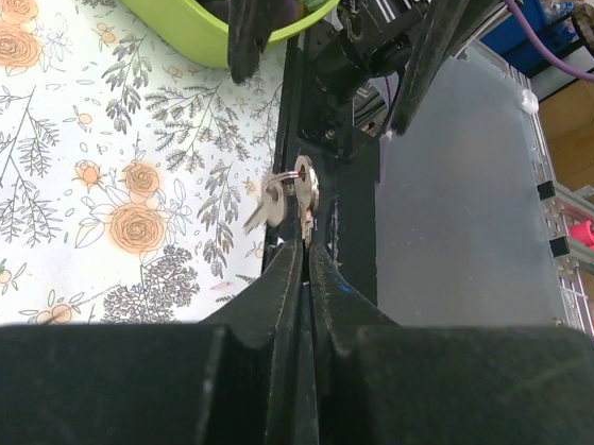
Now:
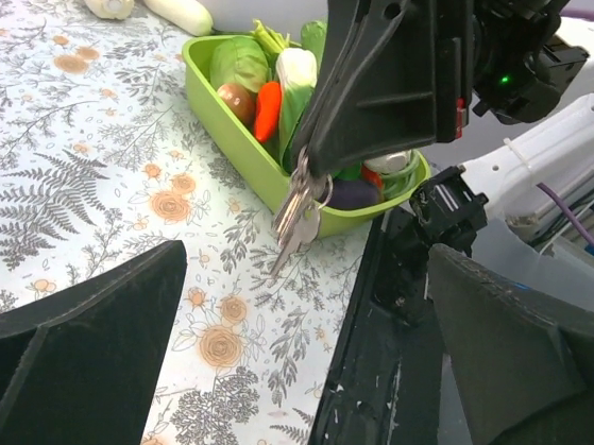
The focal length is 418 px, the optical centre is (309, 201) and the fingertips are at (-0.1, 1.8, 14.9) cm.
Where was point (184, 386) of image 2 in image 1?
[105, 285]
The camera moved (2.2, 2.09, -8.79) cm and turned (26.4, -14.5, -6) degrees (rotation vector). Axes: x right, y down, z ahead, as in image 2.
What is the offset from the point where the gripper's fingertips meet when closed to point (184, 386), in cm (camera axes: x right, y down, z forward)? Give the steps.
In image 1: (105, 285)
Lens distortion: small
Corrected for the turn = (105, 285) rotated by (-26.4, 14.5, 6) degrees = (178, 482)
Disparity in y = 482 - 386 = 96 px
Pixels from centre = 482 - 201 = 281 px
Depth = (focal length × move down - pixels from centre × move ahead) / disparity = (418 × 2.09 - 281 × (-8.79)) / 96 = (873.62 - (-2469.99)) / 96 = 3343.61 / 96 = 34.8 cm
Right of the camera = (x - centre x) × depth / focal length = (184 - 309) × 34.8 / 418 = -10.4 cm
Down from the camera = (y - centre y) × depth / focal length = (386 - 201) × 34.8 / 418 = 15.4 cm
Offset = (right, down, depth) - fingertips = (-10.4, 15.4, 34.8) - (-0.1, 1.8, 14.9) = (-10.3, 13.6, 19.9) cm
Is that point where the fingertips would close? no
